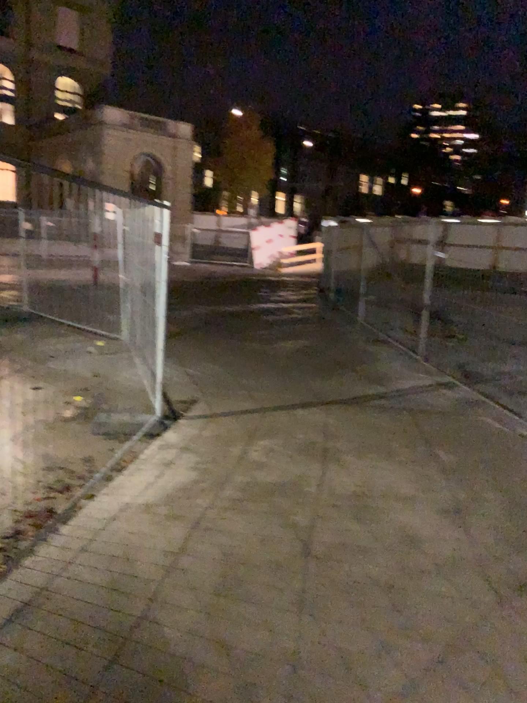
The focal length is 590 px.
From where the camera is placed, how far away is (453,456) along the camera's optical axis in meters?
4.47

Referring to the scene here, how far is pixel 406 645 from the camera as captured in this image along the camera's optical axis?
2.18 m

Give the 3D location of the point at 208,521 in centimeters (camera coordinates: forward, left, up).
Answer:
(305, 28, -93)

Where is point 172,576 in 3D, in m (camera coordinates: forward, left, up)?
(2.49, 0.38, -0.99)

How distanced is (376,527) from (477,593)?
2.20 feet

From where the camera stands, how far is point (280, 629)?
7.25 ft

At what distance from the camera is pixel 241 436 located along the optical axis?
4.61 m

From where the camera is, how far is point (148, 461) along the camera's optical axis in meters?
3.90

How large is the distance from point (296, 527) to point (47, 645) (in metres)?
1.41

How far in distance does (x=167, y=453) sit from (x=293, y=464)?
885mm

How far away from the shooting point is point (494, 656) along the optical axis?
2.15 m

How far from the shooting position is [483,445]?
4.82m

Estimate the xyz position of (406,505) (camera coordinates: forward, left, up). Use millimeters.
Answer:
(3457, -849, -954)

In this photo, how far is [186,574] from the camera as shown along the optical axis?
2.52 meters

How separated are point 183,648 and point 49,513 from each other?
1.35m

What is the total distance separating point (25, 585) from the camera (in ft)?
7.69
